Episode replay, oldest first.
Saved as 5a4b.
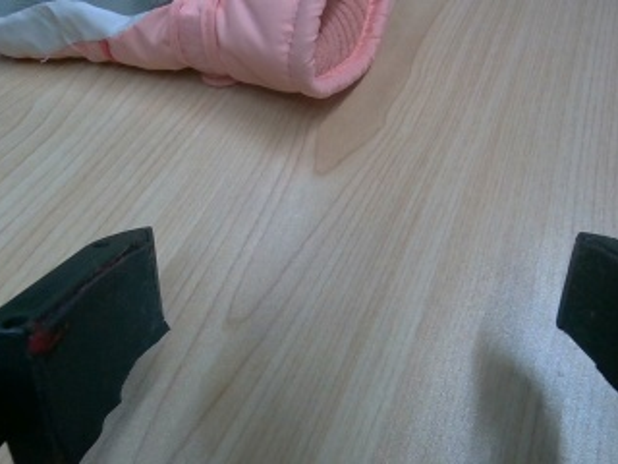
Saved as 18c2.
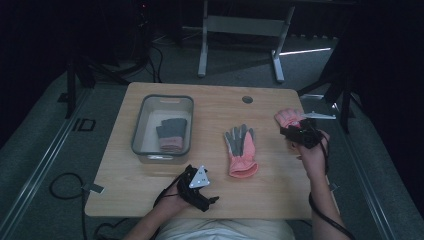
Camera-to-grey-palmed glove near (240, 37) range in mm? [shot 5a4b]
The grey-palmed glove near (240, 37) has a depth from the camera of 145 mm.
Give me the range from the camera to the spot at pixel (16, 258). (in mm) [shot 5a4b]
From the lens, the spot at pixel (16, 258) is about 136 mm away.
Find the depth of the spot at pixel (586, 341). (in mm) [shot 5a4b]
The estimated depth of the spot at pixel (586, 341) from the camera is 80 mm.
